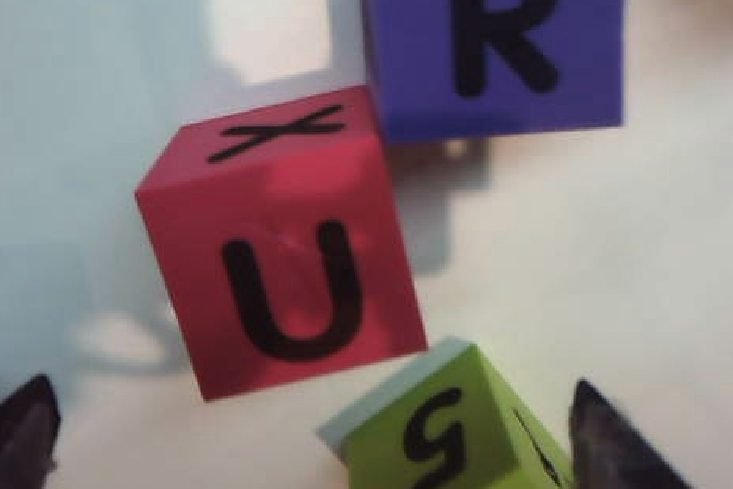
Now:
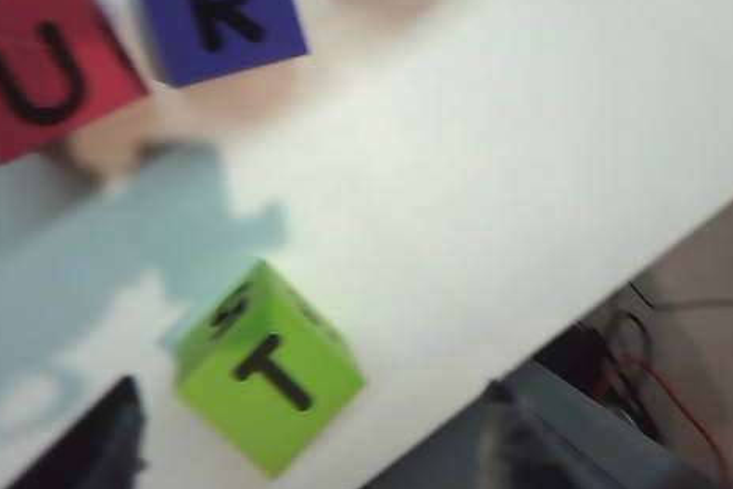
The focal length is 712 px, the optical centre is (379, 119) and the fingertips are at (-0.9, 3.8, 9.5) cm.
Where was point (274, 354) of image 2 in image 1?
out of view
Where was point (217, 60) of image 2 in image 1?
[470, 113]
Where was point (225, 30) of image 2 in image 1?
[494, 64]
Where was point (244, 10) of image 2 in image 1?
[533, 34]
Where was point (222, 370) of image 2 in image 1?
out of view
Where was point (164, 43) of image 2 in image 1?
[385, 70]
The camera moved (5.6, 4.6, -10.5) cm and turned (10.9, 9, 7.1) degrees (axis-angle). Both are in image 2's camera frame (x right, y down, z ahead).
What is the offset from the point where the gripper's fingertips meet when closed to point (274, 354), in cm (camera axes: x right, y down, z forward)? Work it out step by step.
In image 1: out of view, so can't triangulate
Estimated depth ≈ 26.0 cm
Right of the camera = (x - centre x) · depth / focal length = (274 - 379) · 26.0 / 712 = -3.8 cm
Down from the camera = (y - centre y) · depth / focal length = (354 - 119) · 26.0 / 712 = 8.6 cm
Offset = (right, down, depth) - fingertips = (-3.8, 8.6, 26.0) - (-0.9, 3.8, 9.5) = (-2.9, 4.8, 16.5) cm
Is that point where the fingertips would close? no
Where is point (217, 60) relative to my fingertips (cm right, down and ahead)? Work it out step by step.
In image 1: (470, 113)
Lens distortion: small
With the camera's turn undone = (470, 113) rotated by (-10.9, -9, -7.1) degrees = (365, 245)
Disparity in y = 245 - 60 = 185 px
Pixels from centre = 245 - 119 = 126 px
Depth = (focal length · move down - pixels from centre · move ahead) / disparity = (712 · 4.6 - 126 · (-10.5)) / 185 = (3275.2 - (-1323)) / 185 = 4598.2 / 185 = 24.9 cm
Right of the camera = (x - centre x) · depth / focal length = (217 - 379) · 24.9 / 712 = -5.7 cm
Down from the camera = (y - centre y) · depth / focal length = (60 - 119) · 24.9 / 712 = -2.1 cm
Offset = (right, down, depth) - fingertips = (-5.7, -2.1, 24.9) - (-0.9, 3.8, 9.5) = (-4.8, -5.9, 15.4) cm
Is that point where the fingertips would close? no
